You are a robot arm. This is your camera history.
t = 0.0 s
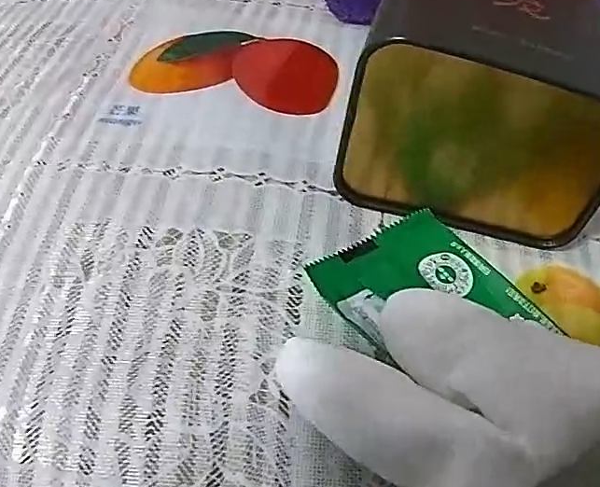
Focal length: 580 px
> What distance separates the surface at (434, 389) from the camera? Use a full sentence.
The surface at (434, 389) appears at a camera distance of 116 millimeters.
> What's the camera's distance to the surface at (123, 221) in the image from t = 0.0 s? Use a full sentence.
The surface at (123, 221) in the image from t = 0.0 s sits 171 millimeters from the camera.
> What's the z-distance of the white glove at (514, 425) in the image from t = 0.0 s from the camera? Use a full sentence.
The white glove at (514, 425) in the image from t = 0.0 s lies at roughly 98 millimeters from the camera.
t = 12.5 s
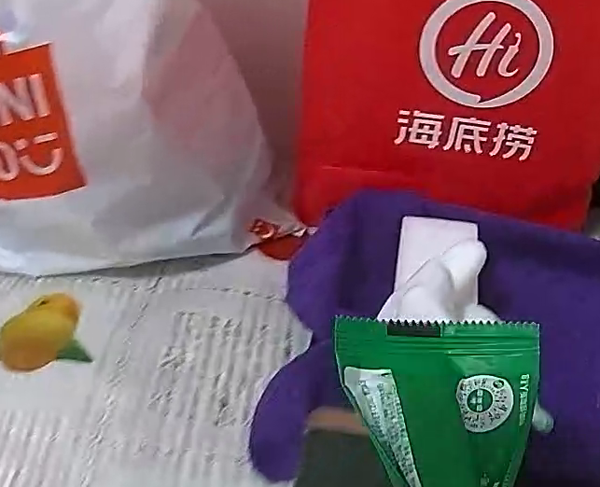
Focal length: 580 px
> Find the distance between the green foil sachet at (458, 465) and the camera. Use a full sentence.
The green foil sachet at (458, 465) is at a depth of 113 millimeters.
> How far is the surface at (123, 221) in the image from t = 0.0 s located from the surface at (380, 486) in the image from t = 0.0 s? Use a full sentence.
The Euclidean distance from the surface at (123, 221) in the image from t = 0.0 s to the surface at (380, 486) in the image from t = 0.0 s measures 107 millimeters.
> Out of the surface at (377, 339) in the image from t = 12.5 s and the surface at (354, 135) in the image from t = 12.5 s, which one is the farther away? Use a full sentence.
Comparing the surface at (377, 339) in the image from t = 12.5 s with the surface at (354, 135) in the image from t = 12.5 s, the object at greater depth is the surface at (354, 135) in the image from t = 12.5 s.
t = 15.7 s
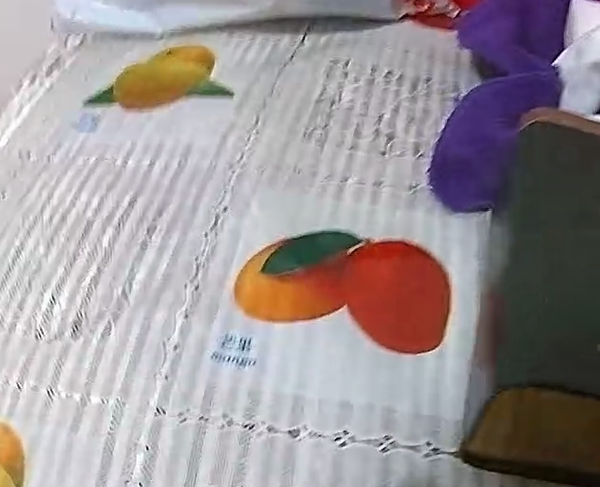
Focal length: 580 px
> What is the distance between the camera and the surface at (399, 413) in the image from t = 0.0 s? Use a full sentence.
Seen from the camera, the surface at (399, 413) in the image from t = 0.0 s lies at a depth of 112 millimeters.
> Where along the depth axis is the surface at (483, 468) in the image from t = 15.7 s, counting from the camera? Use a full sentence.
The surface at (483, 468) in the image from t = 15.7 s is at a depth of 169 millimeters.
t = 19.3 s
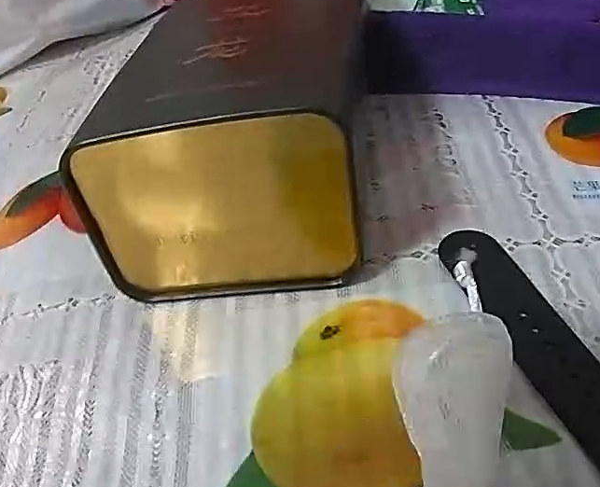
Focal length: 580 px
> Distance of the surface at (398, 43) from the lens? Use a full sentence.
From the lens, the surface at (398, 43) is about 237 millimeters away.
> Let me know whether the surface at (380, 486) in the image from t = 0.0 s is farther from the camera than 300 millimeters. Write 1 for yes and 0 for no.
0
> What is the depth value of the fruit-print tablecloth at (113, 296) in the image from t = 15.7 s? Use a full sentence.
The fruit-print tablecloth at (113, 296) in the image from t = 15.7 s lies at roughly 222 millimeters from the camera.
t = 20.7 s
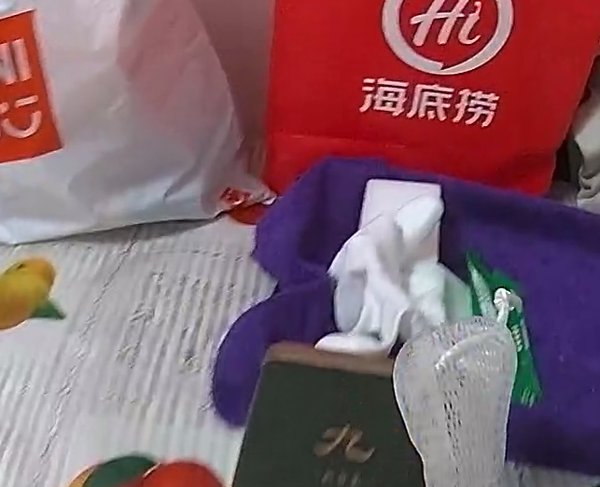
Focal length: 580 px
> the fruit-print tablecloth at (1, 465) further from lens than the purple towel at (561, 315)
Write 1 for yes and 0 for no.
0
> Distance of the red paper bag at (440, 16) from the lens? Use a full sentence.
The photo places the red paper bag at (440, 16) at a depth of 354 millimeters.
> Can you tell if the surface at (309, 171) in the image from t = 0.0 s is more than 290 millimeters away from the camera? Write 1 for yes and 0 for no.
0
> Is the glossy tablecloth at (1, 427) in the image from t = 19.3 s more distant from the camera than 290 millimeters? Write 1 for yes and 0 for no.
0
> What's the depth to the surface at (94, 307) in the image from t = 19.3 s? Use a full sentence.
From the look of it, the surface at (94, 307) in the image from t = 19.3 s is 186 millimeters from the camera.
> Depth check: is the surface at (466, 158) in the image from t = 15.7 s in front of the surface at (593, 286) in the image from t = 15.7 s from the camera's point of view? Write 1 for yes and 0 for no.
0
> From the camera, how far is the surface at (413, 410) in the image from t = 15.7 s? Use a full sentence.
The estimated depth of the surface at (413, 410) in the image from t = 15.7 s from the camera is 184 millimeters.
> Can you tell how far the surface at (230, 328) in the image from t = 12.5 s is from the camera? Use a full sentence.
The camera's distance to the surface at (230, 328) in the image from t = 12.5 s comes out to 349 millimeters.
